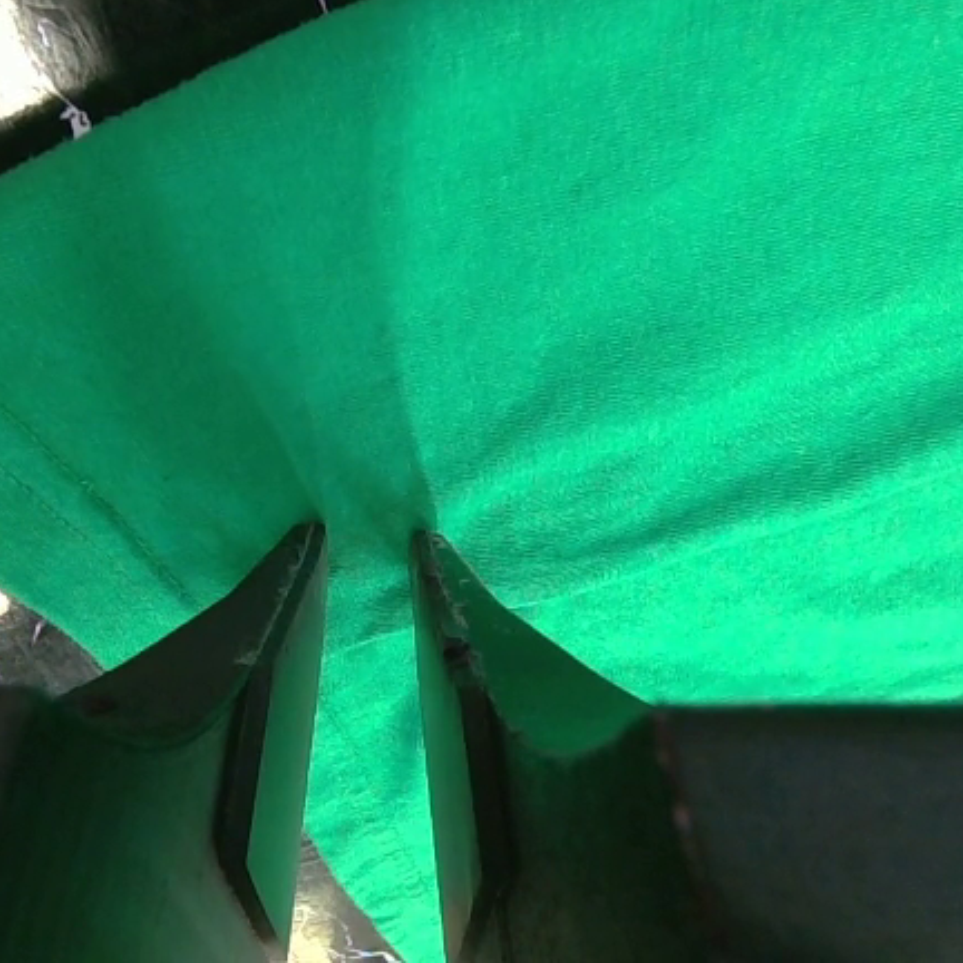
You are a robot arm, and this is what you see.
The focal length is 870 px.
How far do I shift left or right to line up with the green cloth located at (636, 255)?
Just about 4cm to the right.
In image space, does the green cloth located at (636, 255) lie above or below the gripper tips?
The green cloth located at (636, 255) appears above the gripper tips in the 2D image.
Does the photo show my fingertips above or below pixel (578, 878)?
The fingertips appear above pixel (578, 878) in the photo.
